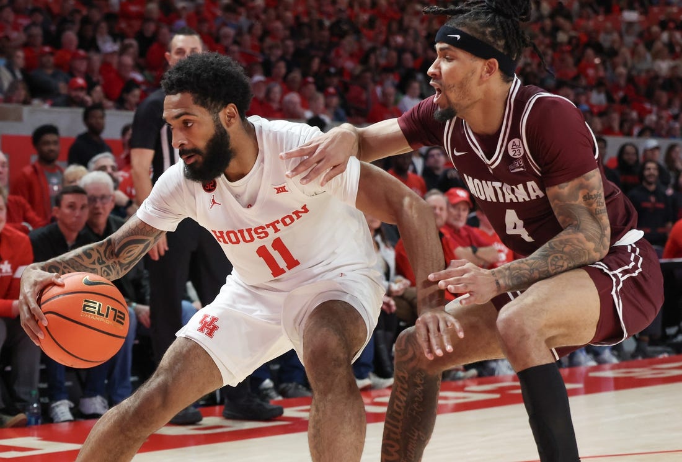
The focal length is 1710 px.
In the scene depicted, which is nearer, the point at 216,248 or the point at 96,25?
the point at 216,248

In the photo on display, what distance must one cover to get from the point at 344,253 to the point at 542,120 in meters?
1.14

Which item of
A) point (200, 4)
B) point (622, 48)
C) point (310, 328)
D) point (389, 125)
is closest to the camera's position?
point (310, 328)

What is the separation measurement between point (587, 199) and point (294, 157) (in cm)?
114

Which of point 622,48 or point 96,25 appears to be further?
point 622,48

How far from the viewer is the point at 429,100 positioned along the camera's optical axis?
745 centimetres

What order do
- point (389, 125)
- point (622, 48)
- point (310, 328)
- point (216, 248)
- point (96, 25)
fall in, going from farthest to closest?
point (622, 48) → point (96, 25) → point (216, 248) → point (389, 125) → point (310, 328)

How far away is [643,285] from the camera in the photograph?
672cm

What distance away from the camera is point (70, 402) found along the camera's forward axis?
11.8 m

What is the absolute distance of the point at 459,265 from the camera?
19.7 ft

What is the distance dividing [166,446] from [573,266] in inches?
158

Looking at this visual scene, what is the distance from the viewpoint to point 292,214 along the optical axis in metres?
7.03

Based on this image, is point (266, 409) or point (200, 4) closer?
point (266, 409)

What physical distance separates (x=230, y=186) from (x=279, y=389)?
648cm

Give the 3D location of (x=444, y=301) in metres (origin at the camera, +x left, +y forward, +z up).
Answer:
(-0.38, 6.28, -0.26)

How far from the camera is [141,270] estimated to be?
13.1 meters

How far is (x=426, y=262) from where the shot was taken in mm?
6392

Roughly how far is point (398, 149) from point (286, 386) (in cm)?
600

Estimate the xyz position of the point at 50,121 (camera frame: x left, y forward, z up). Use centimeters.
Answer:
(292, 1719, 110)

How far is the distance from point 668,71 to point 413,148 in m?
28.9

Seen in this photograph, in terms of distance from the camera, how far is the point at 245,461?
8.84 meters

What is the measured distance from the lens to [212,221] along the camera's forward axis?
7.14 metres

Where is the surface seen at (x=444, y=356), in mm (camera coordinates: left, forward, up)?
(-426, 7027, -514)
